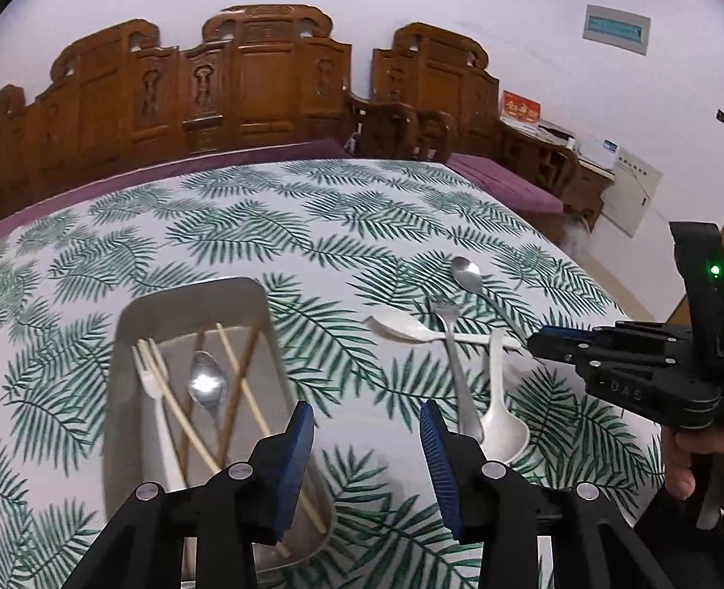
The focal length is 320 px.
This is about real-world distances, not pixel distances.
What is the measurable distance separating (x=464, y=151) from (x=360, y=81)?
618mm

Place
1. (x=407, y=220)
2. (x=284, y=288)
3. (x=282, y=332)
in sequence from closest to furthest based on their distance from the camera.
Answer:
(x=282, y=332), (x=284, y=288), (x=407, y=220)

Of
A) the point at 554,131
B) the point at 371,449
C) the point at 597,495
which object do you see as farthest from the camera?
the point at 554,131

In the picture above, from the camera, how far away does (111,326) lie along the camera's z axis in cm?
25.7

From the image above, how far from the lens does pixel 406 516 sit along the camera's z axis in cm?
16.9

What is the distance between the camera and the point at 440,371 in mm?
268

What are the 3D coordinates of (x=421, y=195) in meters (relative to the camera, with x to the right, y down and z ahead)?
(0.110, -0.187, 0.582)

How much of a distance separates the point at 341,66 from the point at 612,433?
145.9 centimetres

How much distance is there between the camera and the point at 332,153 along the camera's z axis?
112.1cm

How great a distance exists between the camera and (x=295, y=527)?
15.6 cm

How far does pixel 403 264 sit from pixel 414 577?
1.065 ft

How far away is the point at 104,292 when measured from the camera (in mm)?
292

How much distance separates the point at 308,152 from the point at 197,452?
1.131m

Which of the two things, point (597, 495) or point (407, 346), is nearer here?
point (597, 495)

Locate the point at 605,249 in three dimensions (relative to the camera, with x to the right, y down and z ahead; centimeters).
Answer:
(140.1, -30.5, 147.7)

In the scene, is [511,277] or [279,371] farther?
[511,277]

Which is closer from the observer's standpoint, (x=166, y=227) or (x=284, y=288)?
(x=284, y=288)

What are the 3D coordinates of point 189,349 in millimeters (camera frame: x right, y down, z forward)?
(-149, 44, 248)

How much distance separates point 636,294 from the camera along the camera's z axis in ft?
4.298

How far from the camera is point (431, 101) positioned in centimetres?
131.1

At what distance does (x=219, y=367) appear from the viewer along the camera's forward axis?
225 mm

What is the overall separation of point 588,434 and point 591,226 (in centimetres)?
179.3

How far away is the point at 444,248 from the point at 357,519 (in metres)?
0.356
